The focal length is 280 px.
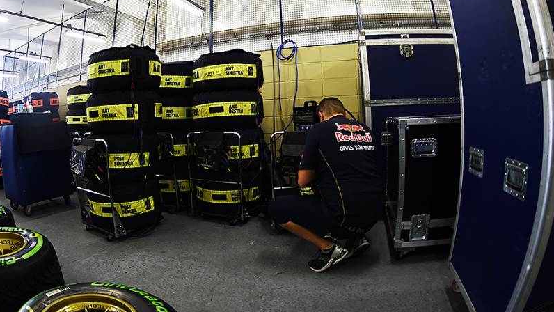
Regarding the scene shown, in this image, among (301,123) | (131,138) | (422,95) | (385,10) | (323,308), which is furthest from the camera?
(385,10)

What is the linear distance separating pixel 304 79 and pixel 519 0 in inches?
135

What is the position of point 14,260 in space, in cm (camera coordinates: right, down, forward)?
(-123, 49, 124)

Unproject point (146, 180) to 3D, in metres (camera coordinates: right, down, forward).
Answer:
(-1.23, 0.23, 2.53)

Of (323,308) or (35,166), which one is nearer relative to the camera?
(323,308)

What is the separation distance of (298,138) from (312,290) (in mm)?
1409

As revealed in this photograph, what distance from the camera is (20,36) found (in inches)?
430

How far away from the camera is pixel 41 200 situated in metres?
3.24

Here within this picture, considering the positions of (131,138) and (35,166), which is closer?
(131,138)

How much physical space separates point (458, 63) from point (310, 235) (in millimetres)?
1380

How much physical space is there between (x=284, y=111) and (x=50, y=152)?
3145 millimetres

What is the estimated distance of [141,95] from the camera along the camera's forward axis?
2489 mm

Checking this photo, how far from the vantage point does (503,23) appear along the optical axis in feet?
3.46

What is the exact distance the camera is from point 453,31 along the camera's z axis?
57.7 inches

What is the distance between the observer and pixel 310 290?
1711 mm

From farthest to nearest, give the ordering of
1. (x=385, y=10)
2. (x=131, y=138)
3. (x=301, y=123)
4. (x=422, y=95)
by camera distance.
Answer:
(x=385, y=10)
(x=301, y=123)
(x=422, y=95)
(x=131, y=138)

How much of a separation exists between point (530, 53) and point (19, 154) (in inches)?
170

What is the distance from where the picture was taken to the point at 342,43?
4.24 metres

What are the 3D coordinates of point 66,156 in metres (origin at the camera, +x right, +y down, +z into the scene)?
(-2.67, 0.00, 3.39)

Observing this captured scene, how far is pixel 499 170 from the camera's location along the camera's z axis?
3.75ft

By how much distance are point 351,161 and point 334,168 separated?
12 centimetres

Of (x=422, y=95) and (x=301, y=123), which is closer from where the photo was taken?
(x=422, y=95)

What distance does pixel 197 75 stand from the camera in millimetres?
2964
